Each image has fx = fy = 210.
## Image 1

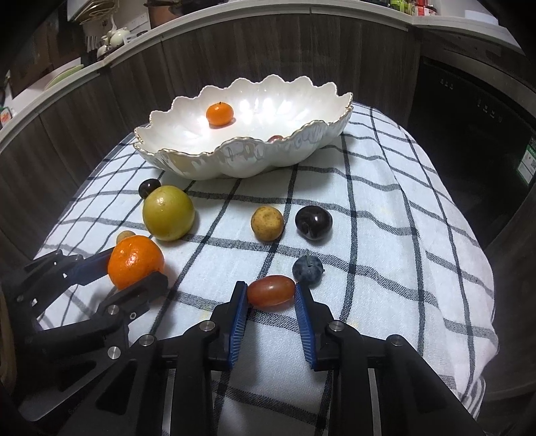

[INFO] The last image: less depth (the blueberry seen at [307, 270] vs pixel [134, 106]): the blueberry seen at [307, 270]
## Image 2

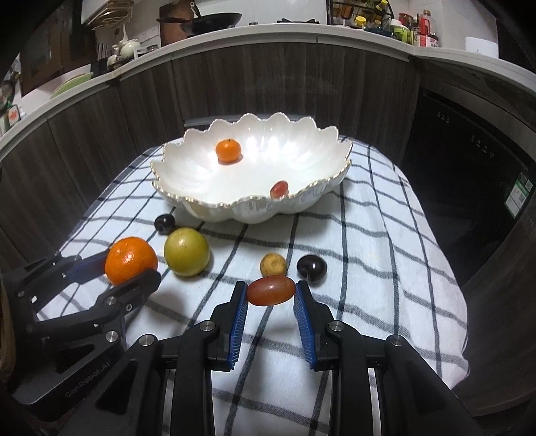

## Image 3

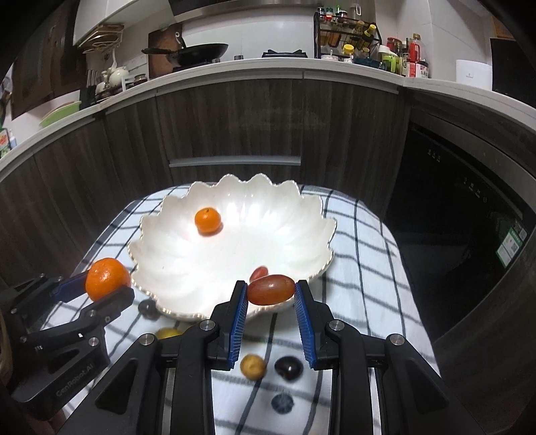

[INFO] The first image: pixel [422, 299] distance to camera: 0.104 metres
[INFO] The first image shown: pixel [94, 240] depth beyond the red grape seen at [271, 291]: 0.069 metres
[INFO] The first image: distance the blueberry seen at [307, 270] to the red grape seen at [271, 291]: 0.030 metres
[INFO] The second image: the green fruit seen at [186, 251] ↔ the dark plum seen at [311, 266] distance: 0.114 metres
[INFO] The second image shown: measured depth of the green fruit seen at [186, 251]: 0.179 metres
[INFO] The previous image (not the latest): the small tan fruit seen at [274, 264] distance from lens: 0.184 metres
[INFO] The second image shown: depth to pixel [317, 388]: 0.120 metres
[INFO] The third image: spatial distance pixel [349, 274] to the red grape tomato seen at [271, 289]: 0.189 metres
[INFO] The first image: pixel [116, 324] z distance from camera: 0.074 metres
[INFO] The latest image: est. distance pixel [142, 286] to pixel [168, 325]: 0.064 metres
